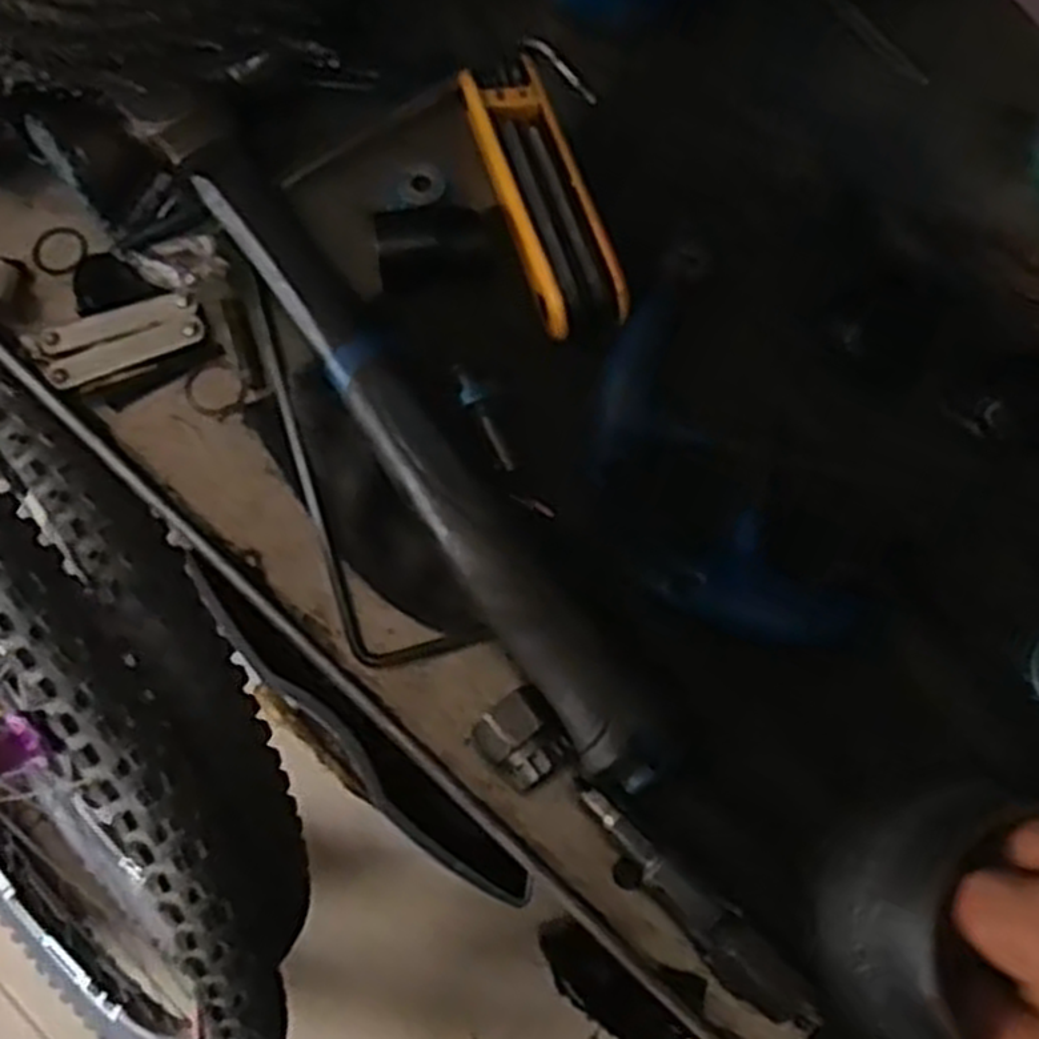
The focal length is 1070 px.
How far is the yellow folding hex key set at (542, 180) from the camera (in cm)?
44.0
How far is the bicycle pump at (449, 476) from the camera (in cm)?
39.7
